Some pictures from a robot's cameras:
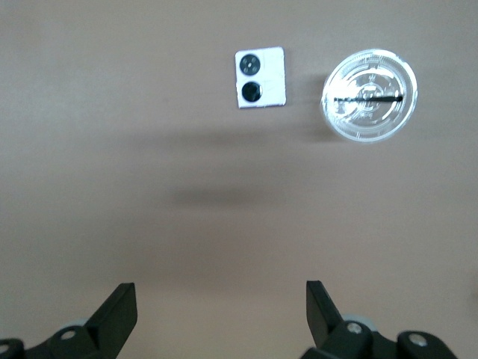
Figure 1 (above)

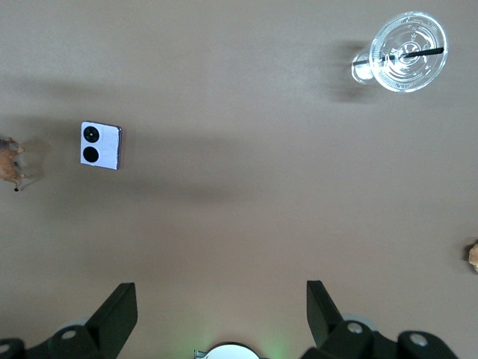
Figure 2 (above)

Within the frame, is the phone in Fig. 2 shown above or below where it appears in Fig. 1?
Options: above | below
below
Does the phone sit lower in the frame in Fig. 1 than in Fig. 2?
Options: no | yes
no
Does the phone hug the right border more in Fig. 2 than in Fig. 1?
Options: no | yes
no
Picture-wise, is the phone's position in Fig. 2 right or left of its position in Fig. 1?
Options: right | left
left
